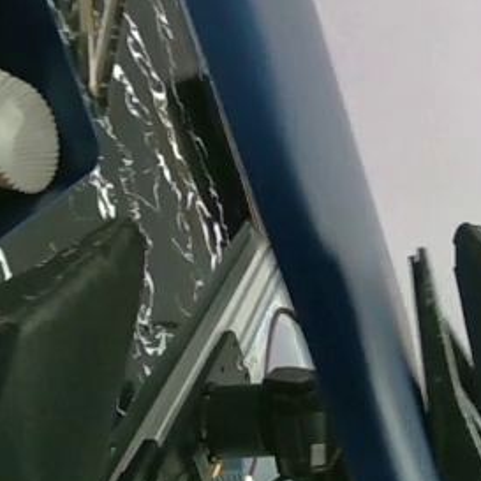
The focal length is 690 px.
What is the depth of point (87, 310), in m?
0.104
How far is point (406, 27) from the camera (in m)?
0.756
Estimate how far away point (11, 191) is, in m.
0.413
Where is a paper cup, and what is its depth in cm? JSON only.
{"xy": [16, 124], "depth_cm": 44.3}
